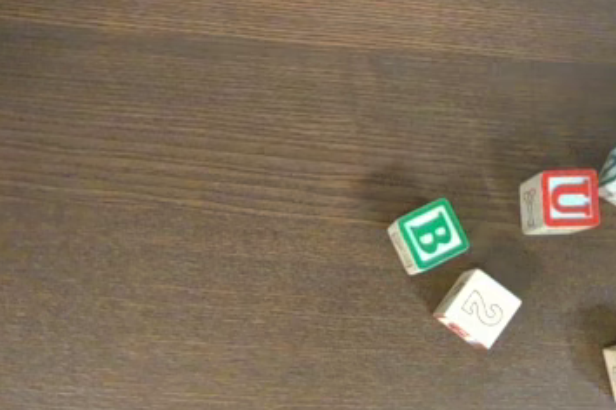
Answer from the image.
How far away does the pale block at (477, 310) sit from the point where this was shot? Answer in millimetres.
291 millimeters
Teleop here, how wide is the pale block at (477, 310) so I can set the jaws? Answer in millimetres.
34 millimeters
